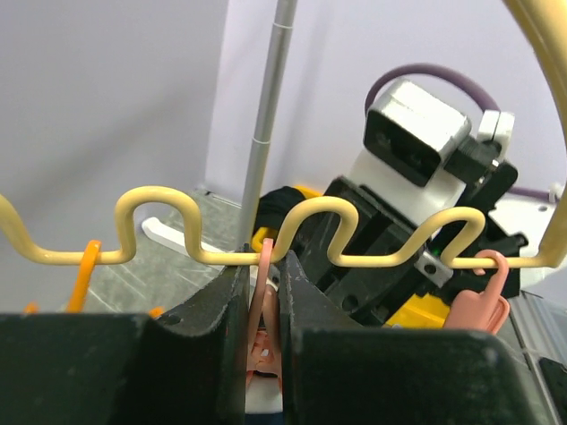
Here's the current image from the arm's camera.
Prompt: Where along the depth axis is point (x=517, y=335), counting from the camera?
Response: 64.6cm

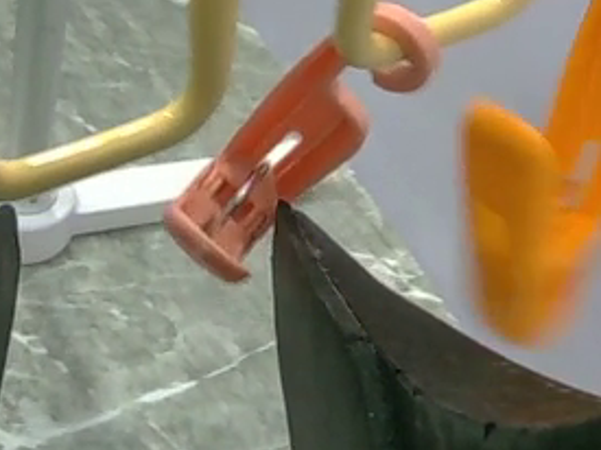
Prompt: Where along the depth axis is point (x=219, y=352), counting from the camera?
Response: 46.6cm

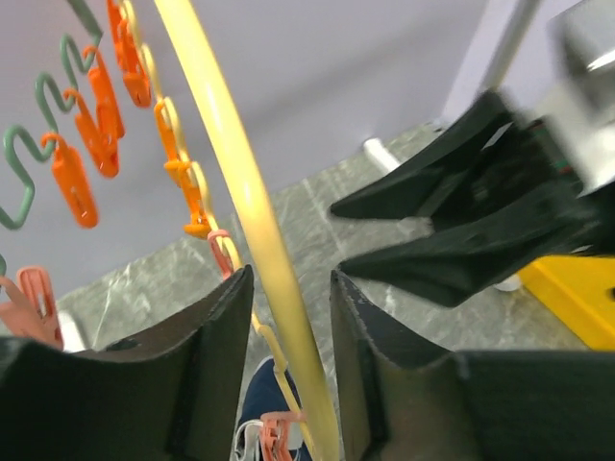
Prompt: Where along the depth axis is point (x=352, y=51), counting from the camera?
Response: 55.8cm

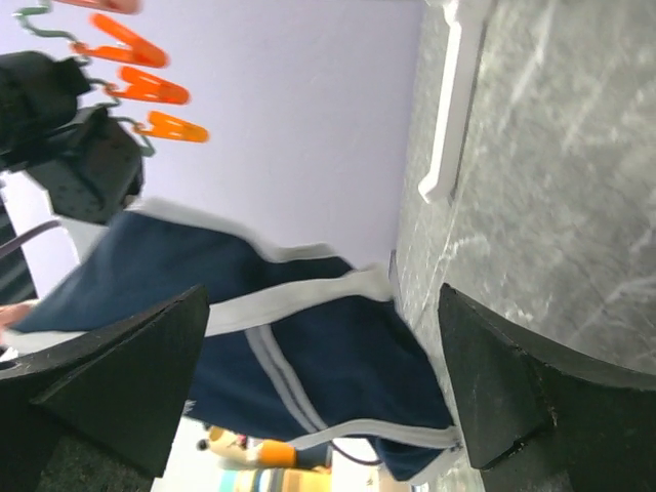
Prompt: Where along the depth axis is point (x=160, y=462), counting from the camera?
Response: 11.0cm

